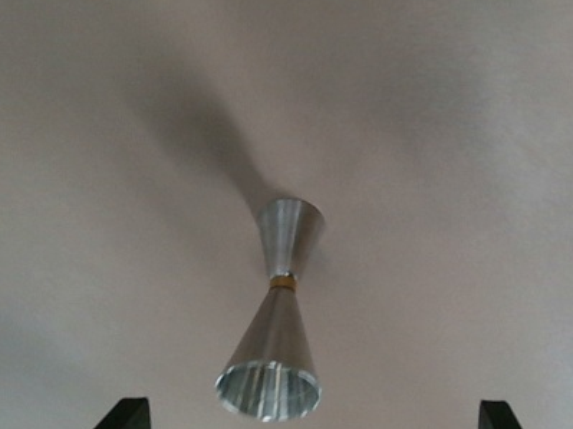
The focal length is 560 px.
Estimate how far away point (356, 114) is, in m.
0.282
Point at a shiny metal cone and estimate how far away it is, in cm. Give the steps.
Position in the image: (266, 382)
Opposite edges: (226, 368), (308, 346)
Apparent size = √((308 - 226)² + (368 - 346)²) = 85 px
Physical size ≈ 3.8 cm
Depth = focal length × physical size / apparent size = 560 × 3.8 / 85 = 25.0 cm
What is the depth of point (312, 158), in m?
0.302
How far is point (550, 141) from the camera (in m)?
0.292
